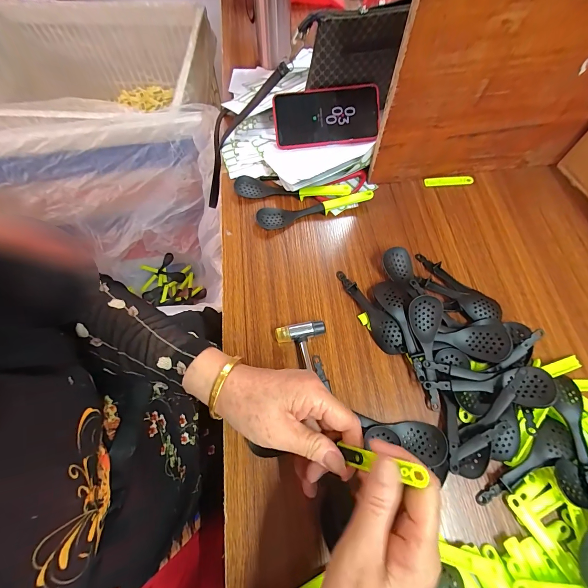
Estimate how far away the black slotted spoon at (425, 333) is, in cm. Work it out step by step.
Opposite edges: (433, 296), (433, 410)
Real size across the line of sight ≈ 13.4 cm
Apparent size = 410 - 296 = 114 px
Focal length ≈ 300 px
Distance = focal length · real size / apparent size = 300 · 13.4 / 114 = 35.3 cm
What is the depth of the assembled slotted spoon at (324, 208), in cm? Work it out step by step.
Opposite edges: (255, 218), (372, 198)
Real size across the line of sight ≈ 17.9 cm
Apparent size = √((372 - 255)² + (218 - 198)²) = 119 px
Distance = focal length · real size / apparent size = 300 · 17.9 / 119 = 45.1 cm
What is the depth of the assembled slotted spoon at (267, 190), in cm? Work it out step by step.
Opposite edges: (234, 185), (349, 194)
Real size across the line of sight ≈ 17.9 cm
Apparent size = √((349 - 234)² + (194 - 185)²) = 115 px
Distance = focal length · real size / apparent size = 300 · 17.9 / 115 = 46.7 cm
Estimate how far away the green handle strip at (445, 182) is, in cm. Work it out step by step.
Opposite edges: (423, 182), (474, 180)
Real size across the line of sight ≈ 8.1 cm
Apparent size = √((474 - 423)² + (182 - 180)²) = 51 px
Distance = focal length · real size / apparent size = 300 · 8.1 / 51 = 47.6 cm
